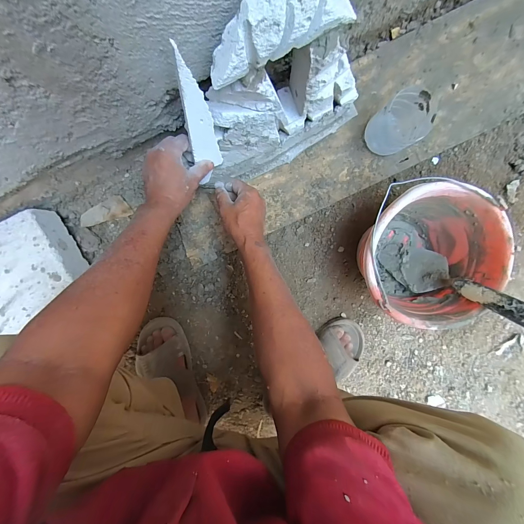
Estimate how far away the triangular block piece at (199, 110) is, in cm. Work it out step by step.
Opposite edges: (171, 38), (201, 161)
True span ≈ 18.6 cm
Span in pixels = √((201 - 171)² + (161 - 38)²) = 127 px
Focal length ≈ 250 px
Depth = focal length × true span / span in pixels = 250 × 18.6 / 127 = 36.6 cm
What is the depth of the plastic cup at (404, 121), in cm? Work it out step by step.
Opposite edges: (370, 152), (431, 95)
True span ≈ 15.9 cm
Span in pixels = √((431 - 370)² + (152 - 95)²) = 83 px
Depth = focal length × true span / span in pixels = 250 × 15.9 / 83 = 47.9 cm
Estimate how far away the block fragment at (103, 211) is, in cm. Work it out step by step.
Opposite edges: (79, 221), (131, 207)
True span ≈ 12.1 cm
Span in pixels = √((131 - 79)² + (221 - 207)²) = 54 px
Depth = focal length × true span / span in pixels = 250 × 12.1 / 54 = 56.0 cm
